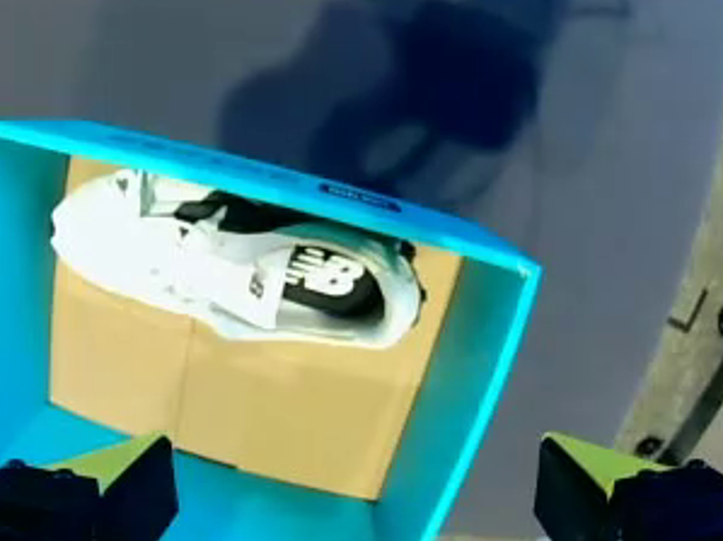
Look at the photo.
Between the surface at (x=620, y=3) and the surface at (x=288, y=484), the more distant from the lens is the surface at (x=288, y=484).
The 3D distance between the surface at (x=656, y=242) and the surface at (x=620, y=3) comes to 9.1 in.
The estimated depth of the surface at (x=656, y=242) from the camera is 17.3 in.
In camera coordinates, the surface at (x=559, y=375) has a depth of 18.4 in.
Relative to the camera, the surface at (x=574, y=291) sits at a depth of 17.5 in.
